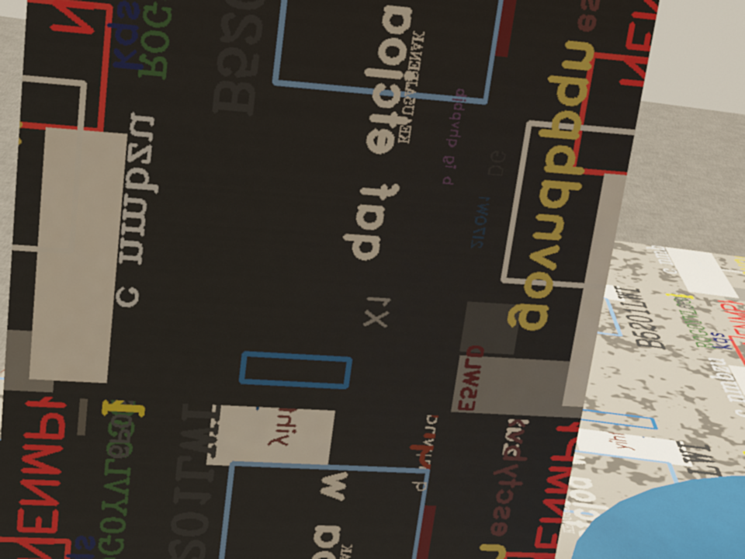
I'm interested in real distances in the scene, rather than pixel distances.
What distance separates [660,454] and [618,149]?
29.5 centimetres

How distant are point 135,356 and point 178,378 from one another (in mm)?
15

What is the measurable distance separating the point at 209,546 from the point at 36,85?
159mm

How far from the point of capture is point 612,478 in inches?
28.25

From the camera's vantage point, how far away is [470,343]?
50.2cm

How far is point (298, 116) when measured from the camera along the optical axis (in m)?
0.467

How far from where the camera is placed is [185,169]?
1.531 feet

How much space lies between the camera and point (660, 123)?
189.03 inches

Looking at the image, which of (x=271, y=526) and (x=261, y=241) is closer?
(x=261, y=241)

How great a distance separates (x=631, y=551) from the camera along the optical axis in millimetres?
624

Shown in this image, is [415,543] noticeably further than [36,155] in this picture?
Yes

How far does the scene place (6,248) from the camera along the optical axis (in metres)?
2.941

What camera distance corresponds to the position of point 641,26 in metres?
0.476

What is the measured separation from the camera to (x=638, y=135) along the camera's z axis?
4.603 meters

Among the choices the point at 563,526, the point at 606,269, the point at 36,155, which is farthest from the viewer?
the point at 563,526

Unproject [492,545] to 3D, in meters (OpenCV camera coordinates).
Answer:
(0.040, 0.088, 0.529)

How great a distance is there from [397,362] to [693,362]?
1.354 ft

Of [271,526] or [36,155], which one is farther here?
[271,526]

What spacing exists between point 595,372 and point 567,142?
0.374 m

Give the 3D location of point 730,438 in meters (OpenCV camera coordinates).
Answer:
(0.176, 0.078, 0.781)

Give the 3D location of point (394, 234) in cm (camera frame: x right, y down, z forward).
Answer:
(0.7, -1.4, 48.5)

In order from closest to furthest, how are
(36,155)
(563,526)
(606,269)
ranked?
(36,155) → (606,269) → (563,526)

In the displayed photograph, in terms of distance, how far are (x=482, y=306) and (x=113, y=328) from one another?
0.114 m
